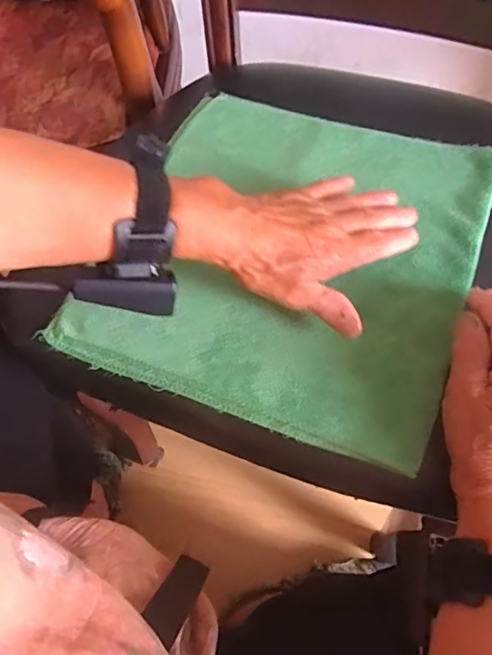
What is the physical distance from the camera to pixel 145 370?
389 mm

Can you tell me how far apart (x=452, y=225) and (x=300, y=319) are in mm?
162

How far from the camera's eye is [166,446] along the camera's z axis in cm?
85.9

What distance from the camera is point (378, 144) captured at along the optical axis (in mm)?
496

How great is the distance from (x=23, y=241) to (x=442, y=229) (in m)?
0.332

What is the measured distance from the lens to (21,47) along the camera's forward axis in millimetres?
786

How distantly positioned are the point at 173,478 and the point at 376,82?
652mm

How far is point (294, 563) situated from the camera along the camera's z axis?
74.7 cm

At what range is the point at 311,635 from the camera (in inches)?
20.27

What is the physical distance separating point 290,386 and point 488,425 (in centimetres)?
13.3

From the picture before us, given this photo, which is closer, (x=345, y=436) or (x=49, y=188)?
(x=49, y=188)

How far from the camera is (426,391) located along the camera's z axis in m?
0.351

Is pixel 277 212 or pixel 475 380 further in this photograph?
pixel 277 212

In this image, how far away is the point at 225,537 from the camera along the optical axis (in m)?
0.792

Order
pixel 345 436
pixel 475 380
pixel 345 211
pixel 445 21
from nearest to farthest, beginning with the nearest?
pixel 475 380
pixel 345 436
pixel 345 211
pixel 445 21

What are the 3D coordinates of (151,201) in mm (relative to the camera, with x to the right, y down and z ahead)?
(-56, -74, 298)

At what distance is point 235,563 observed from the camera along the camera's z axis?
773 mm

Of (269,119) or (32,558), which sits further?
(269,119)

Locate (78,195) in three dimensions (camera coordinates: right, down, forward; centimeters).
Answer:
(-9.4, -7.4, 28.4)

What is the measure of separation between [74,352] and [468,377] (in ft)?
0.984

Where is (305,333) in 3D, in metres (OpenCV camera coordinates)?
(0.046, 0.005, 0.384)

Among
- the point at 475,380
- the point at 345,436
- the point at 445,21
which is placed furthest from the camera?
the point at 445,21

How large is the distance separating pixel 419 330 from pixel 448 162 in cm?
19.3
